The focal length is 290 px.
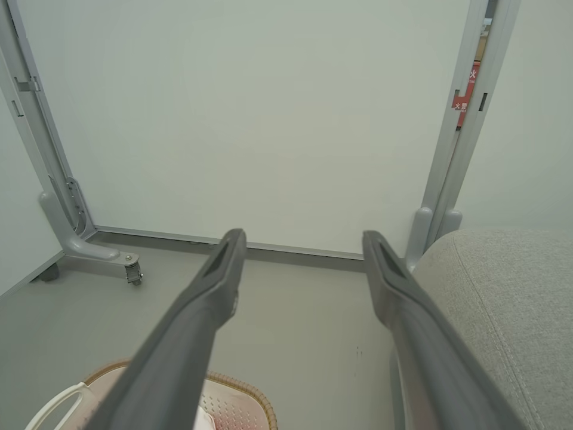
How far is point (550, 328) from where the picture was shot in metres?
0.259

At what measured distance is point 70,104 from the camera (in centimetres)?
72.5

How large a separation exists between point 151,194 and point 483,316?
0.795 m

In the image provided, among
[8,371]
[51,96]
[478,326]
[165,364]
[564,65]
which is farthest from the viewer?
[51,96]

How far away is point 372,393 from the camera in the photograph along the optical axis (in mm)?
541

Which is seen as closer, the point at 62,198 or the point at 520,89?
the point at 520,89

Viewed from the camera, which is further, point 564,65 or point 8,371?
point 8,371

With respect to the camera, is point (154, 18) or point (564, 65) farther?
point (154, 18)

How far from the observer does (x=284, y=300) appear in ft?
2.456

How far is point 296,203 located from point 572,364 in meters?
0.581

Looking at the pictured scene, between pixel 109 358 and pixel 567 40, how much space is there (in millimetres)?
1081

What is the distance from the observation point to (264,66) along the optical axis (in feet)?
1.997

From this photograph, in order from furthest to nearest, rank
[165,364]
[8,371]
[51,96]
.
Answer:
1. [51,96]
2. [8,371]
3. [165,364]

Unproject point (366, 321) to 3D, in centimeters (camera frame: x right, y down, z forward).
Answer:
(19.0, 25.2, 68.6)

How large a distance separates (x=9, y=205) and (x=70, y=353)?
1.165ft

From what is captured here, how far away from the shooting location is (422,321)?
0.071 m

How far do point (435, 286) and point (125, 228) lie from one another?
0.857 meters

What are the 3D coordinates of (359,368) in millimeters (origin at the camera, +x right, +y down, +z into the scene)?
(148, 310, 587)

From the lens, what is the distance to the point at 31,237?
70.0 centimetres

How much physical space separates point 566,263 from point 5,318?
1.110 m

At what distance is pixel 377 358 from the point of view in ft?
1.983

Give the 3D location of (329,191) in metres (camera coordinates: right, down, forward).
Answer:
(0.105, -0.057, 0.716)

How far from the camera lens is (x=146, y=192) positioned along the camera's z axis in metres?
0.815
